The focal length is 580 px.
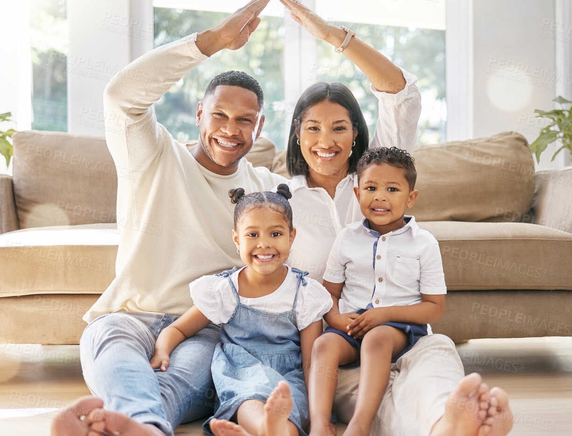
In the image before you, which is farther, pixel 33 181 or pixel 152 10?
pixel 152 10

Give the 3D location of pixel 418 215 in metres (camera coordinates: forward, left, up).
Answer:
(2.33, -0.53, 0.01)

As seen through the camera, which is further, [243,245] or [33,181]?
[33,181]

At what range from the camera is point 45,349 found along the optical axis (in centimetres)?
221

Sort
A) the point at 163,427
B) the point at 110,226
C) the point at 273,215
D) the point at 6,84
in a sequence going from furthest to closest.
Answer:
the point at 6,84
the point at 110,226
the point at 273,215
the point at 163,427

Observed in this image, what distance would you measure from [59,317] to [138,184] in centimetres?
52

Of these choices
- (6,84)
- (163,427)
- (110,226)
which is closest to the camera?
(163,427)

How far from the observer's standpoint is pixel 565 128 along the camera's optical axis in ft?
8.74

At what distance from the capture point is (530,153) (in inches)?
94.7

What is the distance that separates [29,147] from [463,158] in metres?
1.74

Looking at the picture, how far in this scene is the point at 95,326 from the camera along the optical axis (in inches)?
52.1

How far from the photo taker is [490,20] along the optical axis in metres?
3.21

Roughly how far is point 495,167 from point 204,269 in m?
1.38

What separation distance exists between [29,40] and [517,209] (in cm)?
259

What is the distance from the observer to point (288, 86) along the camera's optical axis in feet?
10.6

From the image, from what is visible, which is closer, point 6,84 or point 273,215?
point 273,215

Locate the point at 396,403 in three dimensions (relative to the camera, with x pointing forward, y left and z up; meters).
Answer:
(1.18, -0.23, -0.38)

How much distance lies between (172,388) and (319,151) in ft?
2.28

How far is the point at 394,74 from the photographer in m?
1.51

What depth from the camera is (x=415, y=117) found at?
1.55 meters

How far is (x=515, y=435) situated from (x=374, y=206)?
596mm

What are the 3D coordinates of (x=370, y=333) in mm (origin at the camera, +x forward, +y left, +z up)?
(1266, -184, -253)

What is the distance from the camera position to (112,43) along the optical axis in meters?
3.03
